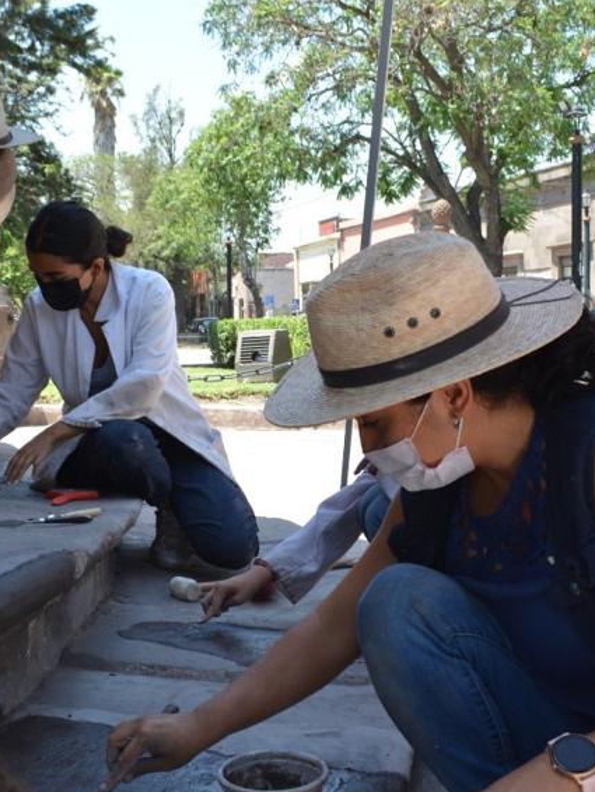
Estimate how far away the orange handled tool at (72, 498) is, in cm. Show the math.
Edges: (47, 498), (98, 495)
Real size parallel to the image plane ≈ 15.5 cm
Size in pixels = √((98 - 47)² + (498 - 495)²) = 51 px
Focal length ≈ 1170 px
Depth = focal length × real size / size in pixels = 1170 × 15.5 / 51 = 355.6 cm
